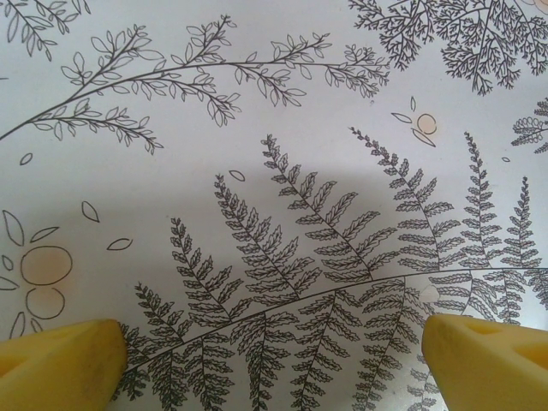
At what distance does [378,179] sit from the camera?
0.110 metres

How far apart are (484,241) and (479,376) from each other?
5.7 centimetres

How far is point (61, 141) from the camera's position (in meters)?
0.093

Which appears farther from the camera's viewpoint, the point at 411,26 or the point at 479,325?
the point at 411,26

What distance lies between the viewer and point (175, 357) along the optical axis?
9.5 centimetres

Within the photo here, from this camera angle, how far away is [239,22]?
0.105 m

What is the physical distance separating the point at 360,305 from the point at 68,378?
7.9 cm

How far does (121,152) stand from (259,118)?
0.042 m

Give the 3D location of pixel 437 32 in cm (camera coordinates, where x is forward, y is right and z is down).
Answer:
(11.8, 5.7, -6.2)

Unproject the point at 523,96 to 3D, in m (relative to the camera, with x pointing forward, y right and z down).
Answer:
(0.124, 0.092, -0.041)

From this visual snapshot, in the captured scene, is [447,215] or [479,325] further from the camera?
[447,215]

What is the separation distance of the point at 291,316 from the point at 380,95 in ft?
0.257

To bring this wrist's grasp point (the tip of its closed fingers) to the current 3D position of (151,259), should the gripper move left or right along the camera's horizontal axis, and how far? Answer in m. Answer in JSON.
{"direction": "left", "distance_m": 0.038}

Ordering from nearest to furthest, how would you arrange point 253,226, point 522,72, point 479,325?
point 479,325 < point 253,226 < point 522,72

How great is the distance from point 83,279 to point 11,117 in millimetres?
49

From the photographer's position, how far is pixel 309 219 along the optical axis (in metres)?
0.105

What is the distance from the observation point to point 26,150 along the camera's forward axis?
9.1 cm

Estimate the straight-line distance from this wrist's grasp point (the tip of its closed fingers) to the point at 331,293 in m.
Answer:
0.020

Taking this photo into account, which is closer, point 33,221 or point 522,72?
point 33,221

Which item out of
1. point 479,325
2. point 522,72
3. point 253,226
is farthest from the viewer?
point 522,72

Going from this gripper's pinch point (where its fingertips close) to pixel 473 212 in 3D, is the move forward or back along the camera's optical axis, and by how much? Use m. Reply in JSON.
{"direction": "forward", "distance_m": 0.023}

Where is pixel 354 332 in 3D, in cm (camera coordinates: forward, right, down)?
(10.5, 2.4, 4.0)

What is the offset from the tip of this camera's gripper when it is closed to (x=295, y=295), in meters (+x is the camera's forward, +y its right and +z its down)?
(0.009, 0.004, -0.007)

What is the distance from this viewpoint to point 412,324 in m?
0.109

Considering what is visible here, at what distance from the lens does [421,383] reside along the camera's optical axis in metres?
0.109

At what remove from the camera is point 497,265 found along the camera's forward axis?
117mm

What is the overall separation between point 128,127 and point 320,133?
0.192 ft
